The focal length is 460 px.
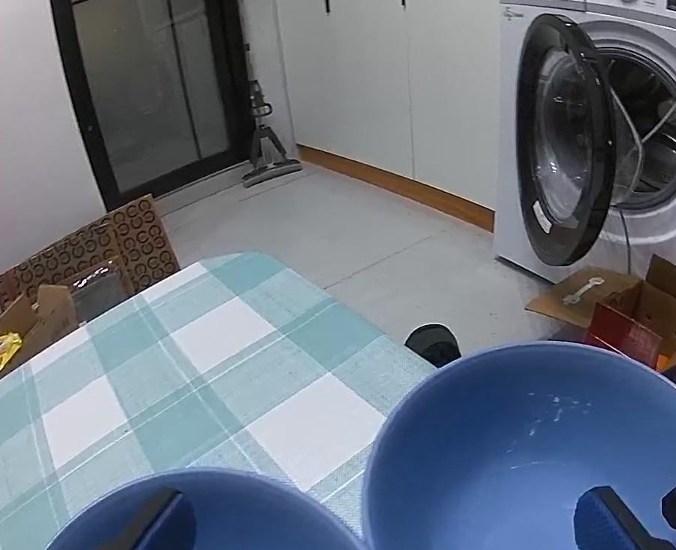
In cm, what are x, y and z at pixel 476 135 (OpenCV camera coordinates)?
(38.2, -41.3, 124.5)

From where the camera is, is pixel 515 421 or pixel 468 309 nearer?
pixel 515 421

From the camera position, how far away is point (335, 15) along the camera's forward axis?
1503 millimetres

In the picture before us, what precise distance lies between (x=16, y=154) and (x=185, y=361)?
3.103 feet

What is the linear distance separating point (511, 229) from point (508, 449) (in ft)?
3.31

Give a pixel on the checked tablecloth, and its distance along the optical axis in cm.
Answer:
[180,377], 36.7 cm

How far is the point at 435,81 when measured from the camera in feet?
4.22

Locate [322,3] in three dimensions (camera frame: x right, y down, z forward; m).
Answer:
(-0.085, -1.034, 1.532)

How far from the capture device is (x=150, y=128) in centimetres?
174.0

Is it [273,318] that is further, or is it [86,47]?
[86,47]

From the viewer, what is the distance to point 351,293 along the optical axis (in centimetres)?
121.1

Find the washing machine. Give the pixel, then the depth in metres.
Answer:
[654, 106], 0.777 metres

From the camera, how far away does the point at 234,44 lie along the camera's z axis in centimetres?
175.8

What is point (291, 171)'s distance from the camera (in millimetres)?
2054

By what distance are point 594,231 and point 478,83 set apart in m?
0.70

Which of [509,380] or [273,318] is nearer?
[509,380]

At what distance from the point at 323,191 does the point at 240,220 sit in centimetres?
34.3

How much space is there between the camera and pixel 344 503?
0.25 metres

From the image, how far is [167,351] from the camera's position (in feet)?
1.31
